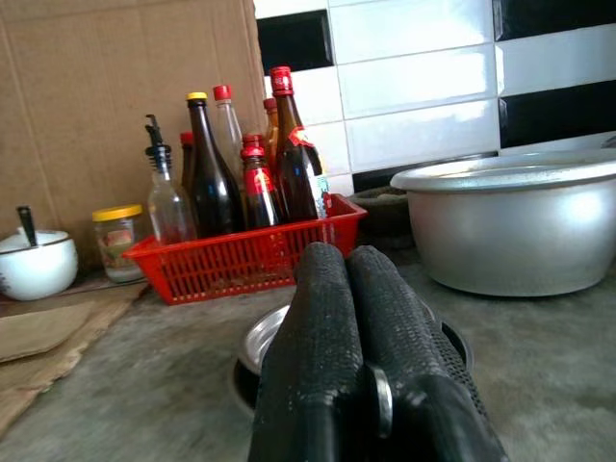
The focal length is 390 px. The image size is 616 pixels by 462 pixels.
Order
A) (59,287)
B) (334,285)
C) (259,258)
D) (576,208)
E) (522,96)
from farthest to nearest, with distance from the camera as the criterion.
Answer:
(522,96) → (59,287) → (259,258) → (576,208) → (334,285)

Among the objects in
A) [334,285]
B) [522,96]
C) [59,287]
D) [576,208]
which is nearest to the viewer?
[334,285]

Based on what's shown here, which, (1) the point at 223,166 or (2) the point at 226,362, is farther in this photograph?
(1) the point at 223,166

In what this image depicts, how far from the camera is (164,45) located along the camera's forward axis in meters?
0.638

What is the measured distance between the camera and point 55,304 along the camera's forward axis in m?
0.567

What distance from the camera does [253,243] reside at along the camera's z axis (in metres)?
0.479

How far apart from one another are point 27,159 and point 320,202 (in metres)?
0.523

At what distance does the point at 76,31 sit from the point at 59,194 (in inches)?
10.63

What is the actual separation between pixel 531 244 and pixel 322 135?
0.435 m

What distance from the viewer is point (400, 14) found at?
2.206 feet

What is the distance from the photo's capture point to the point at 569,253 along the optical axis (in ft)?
1.112

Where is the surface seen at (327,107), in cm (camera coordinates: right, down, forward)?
(3.6, -20.8, 69.0)

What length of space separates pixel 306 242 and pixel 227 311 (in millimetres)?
126

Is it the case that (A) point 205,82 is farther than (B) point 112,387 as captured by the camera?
Yes

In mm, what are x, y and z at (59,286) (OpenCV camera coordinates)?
(-392, 97, 614)

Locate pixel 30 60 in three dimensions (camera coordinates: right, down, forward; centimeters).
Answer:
(-45.0, -26.7, 63.4)

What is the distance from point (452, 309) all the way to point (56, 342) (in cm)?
40.9

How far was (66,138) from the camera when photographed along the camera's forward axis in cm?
65.7

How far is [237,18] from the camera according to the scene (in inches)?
25.09

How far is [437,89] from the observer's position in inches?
27.44

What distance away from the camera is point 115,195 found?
26.71 inches

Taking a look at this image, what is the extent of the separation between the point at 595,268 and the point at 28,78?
0.822 m

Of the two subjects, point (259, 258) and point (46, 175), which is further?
point (46, 175)
